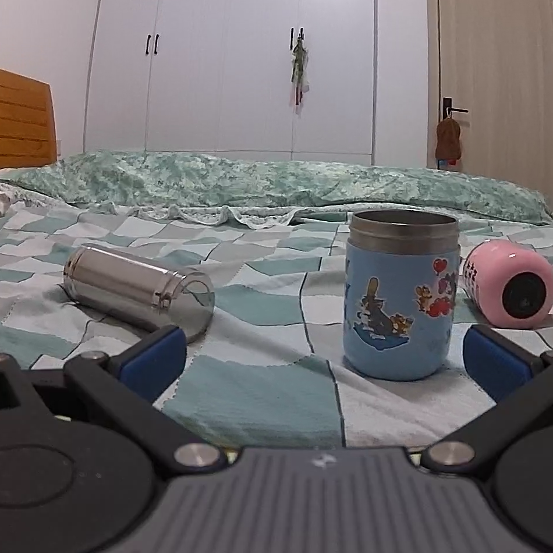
(1) If I push the steel flask from its left side, will it move toward the centre or away from the centre of the photo?
Solution: toward the centre
(2) In the camera image, which one lacks the other on its left side: the pink cup at 512,291 or the steel flask?
Solution: the steel flask
(3) For a viewer looking at a mirror reflection of this photo, which item sits on the right-hand side, the blue cartoon cup at 401,293 or the pink cup at 512,291?
Solution: the blue cartoon cup
